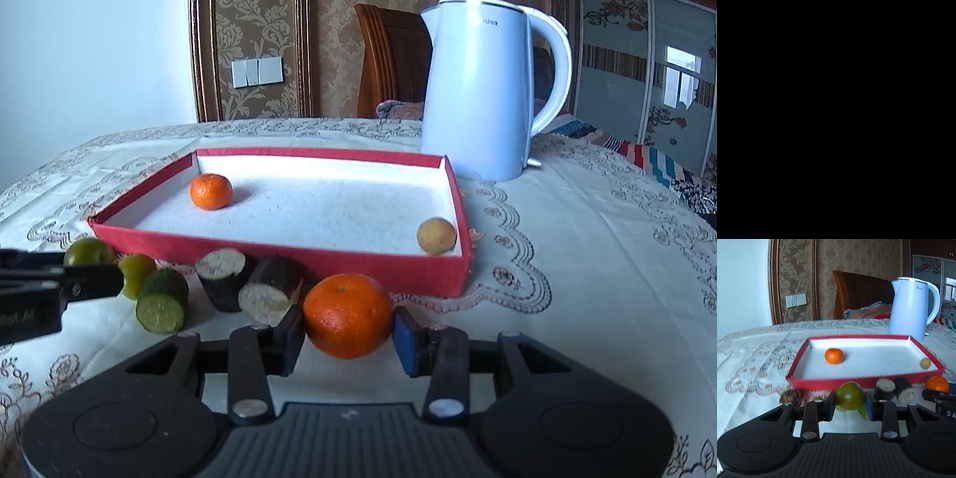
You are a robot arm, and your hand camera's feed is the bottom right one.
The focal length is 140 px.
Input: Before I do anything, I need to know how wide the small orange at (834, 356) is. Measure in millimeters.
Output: 47 millimeters
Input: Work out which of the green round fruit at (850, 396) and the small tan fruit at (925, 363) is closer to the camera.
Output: the green round fruit
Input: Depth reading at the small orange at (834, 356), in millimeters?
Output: 307 millimeters
